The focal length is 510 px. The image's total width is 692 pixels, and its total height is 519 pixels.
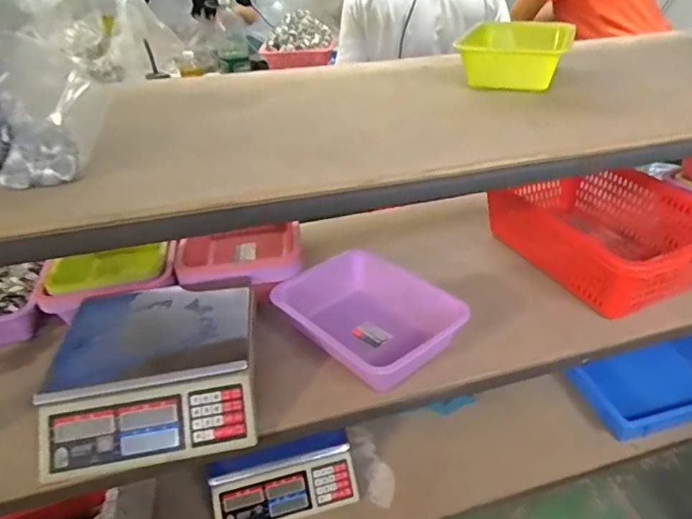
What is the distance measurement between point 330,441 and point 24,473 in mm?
530

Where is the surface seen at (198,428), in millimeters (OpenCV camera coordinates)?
(-203, 235, 730)

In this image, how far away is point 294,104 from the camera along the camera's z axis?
924 mm

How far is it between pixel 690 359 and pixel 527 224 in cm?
56.4

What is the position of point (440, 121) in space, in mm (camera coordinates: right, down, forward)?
(170, -247, 903)

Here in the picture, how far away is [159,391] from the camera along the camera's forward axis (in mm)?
734

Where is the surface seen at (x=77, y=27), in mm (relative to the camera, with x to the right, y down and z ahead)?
(-784, -683, 1579)

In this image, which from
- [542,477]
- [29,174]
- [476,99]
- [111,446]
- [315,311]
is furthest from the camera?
[542,477]

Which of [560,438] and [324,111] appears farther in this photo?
[560,438]

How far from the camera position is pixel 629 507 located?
46.99 inches

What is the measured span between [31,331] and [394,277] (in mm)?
670

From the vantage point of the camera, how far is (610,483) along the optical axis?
1243 millimetres

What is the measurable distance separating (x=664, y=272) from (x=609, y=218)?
36.0cm

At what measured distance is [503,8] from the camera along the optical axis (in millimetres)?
1359

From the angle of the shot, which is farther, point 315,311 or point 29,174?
point 315,311

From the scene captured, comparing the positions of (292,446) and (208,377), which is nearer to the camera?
(208,377)

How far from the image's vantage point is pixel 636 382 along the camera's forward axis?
1169mm

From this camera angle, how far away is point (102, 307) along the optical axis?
0.87m

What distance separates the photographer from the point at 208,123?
0.87 m

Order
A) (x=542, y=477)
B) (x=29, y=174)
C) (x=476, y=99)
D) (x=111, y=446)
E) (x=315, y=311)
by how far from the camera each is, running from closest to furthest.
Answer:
(x=29, y=174) → (x=111, y=446) → (x=476, y=99) → (x=315, y=311) → (x=542, y=477)

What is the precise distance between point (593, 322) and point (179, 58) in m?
1.51

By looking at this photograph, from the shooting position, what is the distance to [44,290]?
93.3 centimetres

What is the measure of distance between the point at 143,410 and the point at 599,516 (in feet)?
3.53
